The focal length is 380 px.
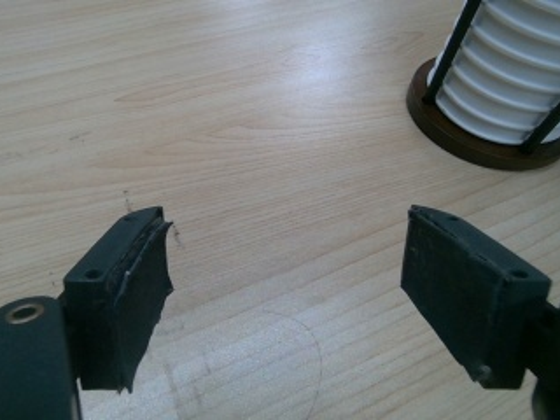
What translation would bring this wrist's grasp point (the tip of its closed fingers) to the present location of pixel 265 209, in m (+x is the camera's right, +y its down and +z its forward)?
(-0.008, -0.008, 0.097)

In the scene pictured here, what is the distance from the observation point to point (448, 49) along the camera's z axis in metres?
0.227

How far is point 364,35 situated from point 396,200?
0.169m

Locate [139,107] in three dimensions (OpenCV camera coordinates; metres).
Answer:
(-0.096, -0.069, 0.250)

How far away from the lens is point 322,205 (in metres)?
0.216

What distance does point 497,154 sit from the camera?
0.777 feet

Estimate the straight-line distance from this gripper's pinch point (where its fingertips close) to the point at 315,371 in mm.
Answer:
82

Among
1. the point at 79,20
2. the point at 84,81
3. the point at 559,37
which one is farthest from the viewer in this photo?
the point at 79,20

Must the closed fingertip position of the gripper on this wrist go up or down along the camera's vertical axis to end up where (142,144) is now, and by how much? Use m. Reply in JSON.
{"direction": "up", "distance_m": 0.049}

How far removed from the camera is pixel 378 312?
0.183m

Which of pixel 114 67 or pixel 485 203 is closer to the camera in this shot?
pixel 485 203

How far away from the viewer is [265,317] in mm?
176

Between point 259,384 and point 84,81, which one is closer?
point 259,384

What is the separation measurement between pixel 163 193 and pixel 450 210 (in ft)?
0.533

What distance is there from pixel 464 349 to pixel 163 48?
29.1 centimetres

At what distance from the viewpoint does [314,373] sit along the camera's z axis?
164 mm

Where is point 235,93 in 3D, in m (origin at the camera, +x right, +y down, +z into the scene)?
(-0.032, -0.082, 0.265)

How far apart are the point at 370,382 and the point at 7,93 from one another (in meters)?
0.288

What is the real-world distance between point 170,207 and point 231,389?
100 millimetres

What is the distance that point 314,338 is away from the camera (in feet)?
0.567

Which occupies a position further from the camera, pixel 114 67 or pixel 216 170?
pixel 114 67

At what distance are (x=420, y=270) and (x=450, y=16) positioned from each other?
1.085 ft

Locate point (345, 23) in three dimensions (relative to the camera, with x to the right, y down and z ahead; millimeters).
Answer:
(55, -159, 330)

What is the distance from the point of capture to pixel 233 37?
1.003ft

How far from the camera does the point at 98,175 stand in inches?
8.42

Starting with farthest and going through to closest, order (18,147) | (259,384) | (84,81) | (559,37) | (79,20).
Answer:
(79,20) > (84,81) > (18,147) > (559,37) > (259,384)

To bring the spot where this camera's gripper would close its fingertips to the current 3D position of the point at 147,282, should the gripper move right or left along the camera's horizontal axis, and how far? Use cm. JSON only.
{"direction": "left", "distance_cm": 2.9}
